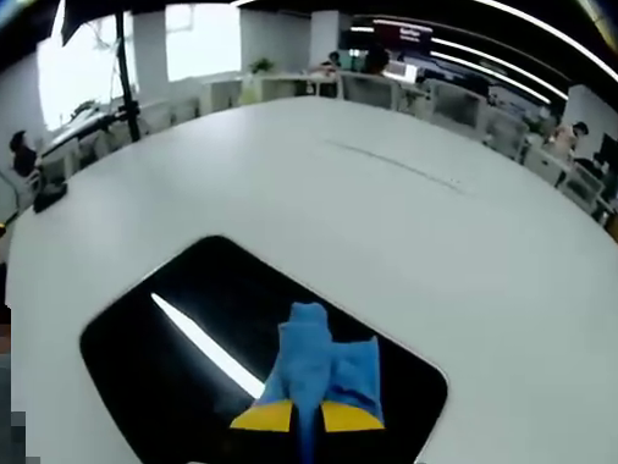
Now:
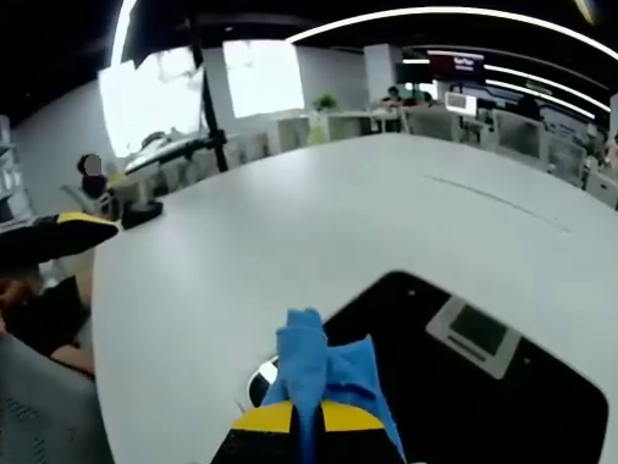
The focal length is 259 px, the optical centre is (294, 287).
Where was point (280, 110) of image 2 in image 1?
[215, 73]
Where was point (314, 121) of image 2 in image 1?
[247, 84]
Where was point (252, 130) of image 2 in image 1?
[184, 93]
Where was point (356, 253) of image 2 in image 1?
[193, 220]
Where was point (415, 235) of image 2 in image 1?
[260, 198]
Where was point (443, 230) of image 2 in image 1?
[294, 191]
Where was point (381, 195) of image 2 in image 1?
[250, 161]
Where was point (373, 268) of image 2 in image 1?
[200, 233]
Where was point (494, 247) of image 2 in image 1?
[346, 206]
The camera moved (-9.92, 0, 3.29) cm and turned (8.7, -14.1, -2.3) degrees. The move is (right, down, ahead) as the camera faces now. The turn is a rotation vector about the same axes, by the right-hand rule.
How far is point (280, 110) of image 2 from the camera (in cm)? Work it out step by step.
Same point in image 1: (215, 73)
Lens distortion: too large to triangulate
Estimated depth ≈ 448.8 cm
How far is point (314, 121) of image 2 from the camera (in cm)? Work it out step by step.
Same point in image 1: (247, 84)
Lens distortion: too large to triangulate
Estimated depth ≈ 337.4 cm
